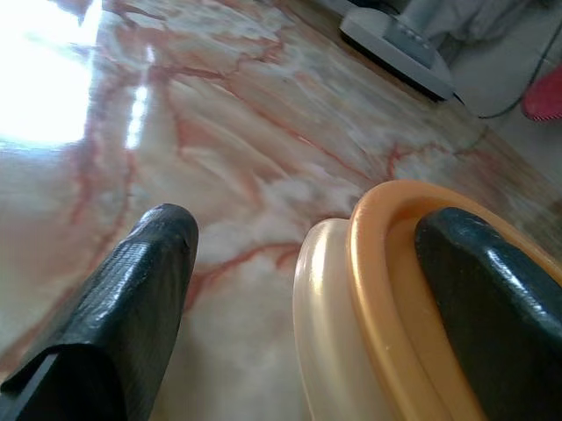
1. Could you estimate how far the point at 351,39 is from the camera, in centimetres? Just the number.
59.8
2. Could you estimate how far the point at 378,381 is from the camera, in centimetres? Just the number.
6.8
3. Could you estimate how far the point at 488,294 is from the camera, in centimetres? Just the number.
7.0
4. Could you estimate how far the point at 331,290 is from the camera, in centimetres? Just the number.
8.5
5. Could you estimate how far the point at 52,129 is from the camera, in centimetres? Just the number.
14.7
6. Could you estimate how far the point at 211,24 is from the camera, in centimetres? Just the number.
33.1
